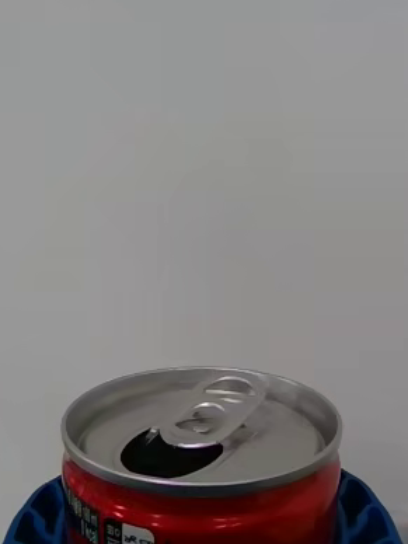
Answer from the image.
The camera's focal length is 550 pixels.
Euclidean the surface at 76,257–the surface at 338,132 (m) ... 0.159
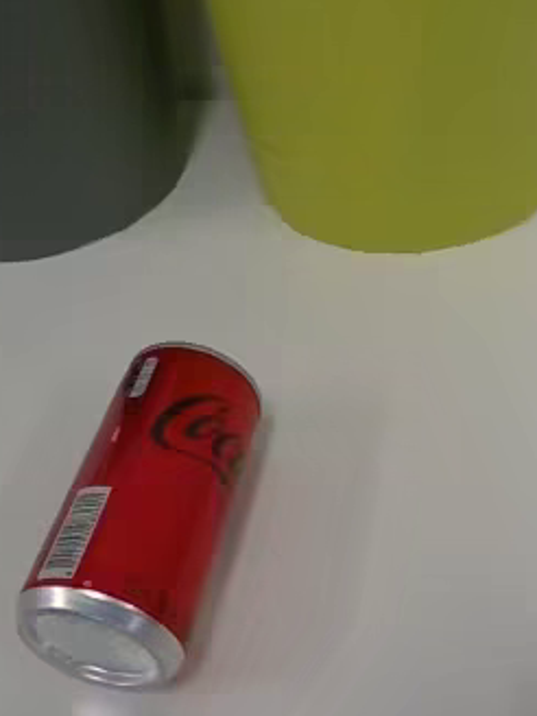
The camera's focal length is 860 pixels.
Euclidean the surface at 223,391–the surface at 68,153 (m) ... 0.182
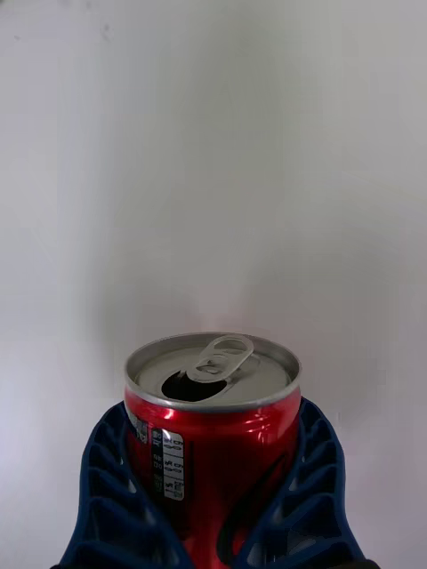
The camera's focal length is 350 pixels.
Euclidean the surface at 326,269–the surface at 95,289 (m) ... 0.099
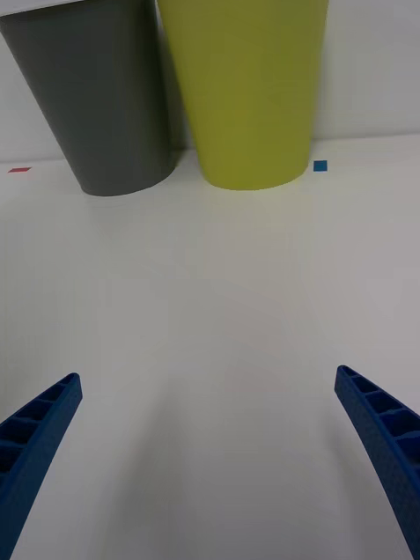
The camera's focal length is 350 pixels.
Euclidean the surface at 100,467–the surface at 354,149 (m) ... 0.538
